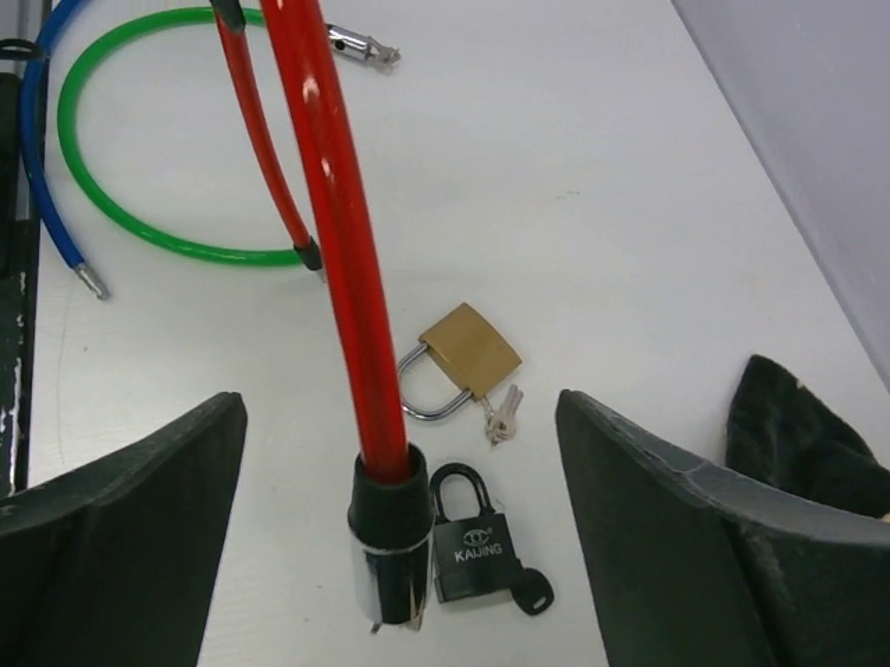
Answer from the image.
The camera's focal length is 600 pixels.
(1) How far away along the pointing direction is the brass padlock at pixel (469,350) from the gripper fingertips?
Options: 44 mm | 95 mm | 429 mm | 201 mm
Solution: 201 mm
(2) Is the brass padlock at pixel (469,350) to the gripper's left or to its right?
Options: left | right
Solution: right
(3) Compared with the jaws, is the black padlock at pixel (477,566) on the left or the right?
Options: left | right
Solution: right
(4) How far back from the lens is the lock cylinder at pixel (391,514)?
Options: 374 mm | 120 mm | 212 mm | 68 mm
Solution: 120 mm
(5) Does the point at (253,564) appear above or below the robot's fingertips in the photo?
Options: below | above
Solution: below
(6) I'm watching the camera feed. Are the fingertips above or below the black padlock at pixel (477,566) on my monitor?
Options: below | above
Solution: above
